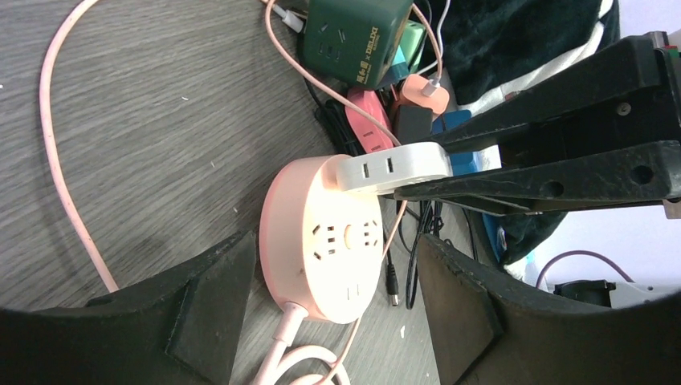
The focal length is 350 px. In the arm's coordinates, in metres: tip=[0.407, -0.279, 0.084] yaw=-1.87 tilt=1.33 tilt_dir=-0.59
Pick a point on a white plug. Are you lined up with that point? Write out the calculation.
White plug: at (379, 172)
Where the gripper would land if it went straight down: (291, 243)
Gap right in the picture ≈ 0.025 m
Gap up in the picture ≈ 0.036 m
Picture right, in the arm's axes = (cos(yaw), sin(yaw)) = (cos(-1.87), sin(-1.87)) = (-0.295, -0.956)
Picture up, in the arm's axes = (-sin(yaw), cos(yaw)) = (0.956, -0.295)
Move = gap right × picture right + gap up × picture up = 0.025 × (-0.295, -0.956) + 0.036 × (0.956, -0.295) = (0.027, -0.035) m
Target = tip + move = (0.407, -0.279) + (0.027, -0.035) = (0.434, -0.314) m
Length of the move = √(0.027² + (-0.035)²) = 0.044 m
Lined up (within 0.02 m)? 0.044 ≥ 0.02, so no
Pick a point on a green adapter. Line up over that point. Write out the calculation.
Green adapter: at (353, 27)
Where the gripper would land if it went straight down: (291, 243)
Gap right in the picture ≈ 0.026 m
Gap up in the picture ≈ 0.137 m
Picture right, in the arm's axes = (cos(yaw), sin(yaw)) = (cos(-1.87), sin(-1.87)) = (-0.295, -0.956)
Picture up, in the arm's axes = (-sin(yaw), cos(yaw)) = (0.956, -0.295)
Move = gap right × picture right + gap up × picture up = 0.026 × (-0.295, -0.956) + 0.137 × (0.956, -0.295) = (0.123, -0.065) m
Target = tip + move = (0.407, -0.279) + (0.123, -0.065) = (0.530, -0.344) m
Length of the move = √(0.123² + (-0.065)²) = 0.139 m
Lined up before the move (within 0.02 m)? 0.139 ≥ 0.02, so no
